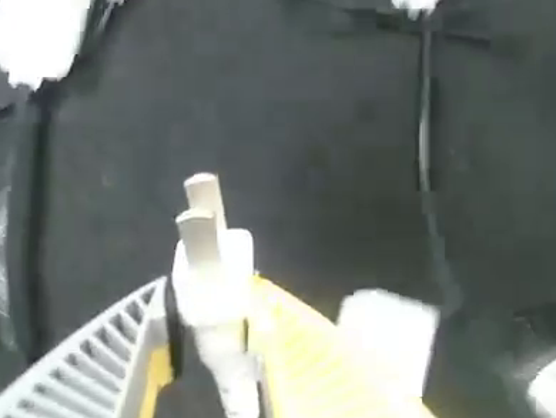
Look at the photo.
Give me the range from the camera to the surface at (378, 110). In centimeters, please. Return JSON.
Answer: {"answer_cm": 27.7}
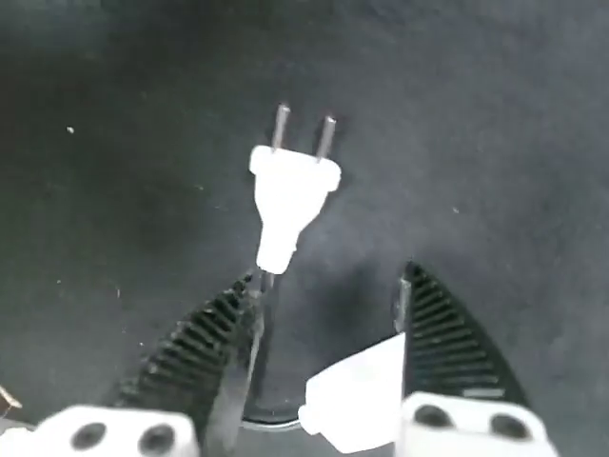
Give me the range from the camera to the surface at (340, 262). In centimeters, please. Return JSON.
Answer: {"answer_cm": 14.8}
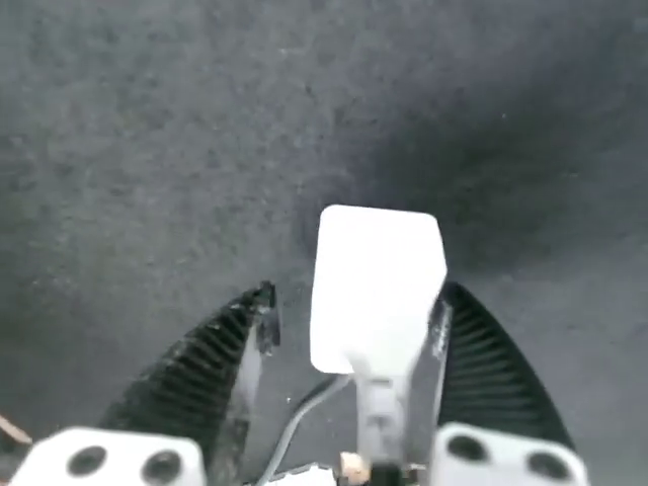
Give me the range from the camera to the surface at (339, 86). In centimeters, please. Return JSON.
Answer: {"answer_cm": 9.7}
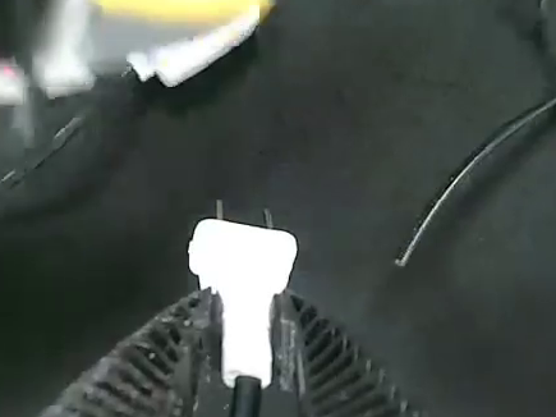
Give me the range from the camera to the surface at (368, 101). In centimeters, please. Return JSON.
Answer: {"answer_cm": 27.2}
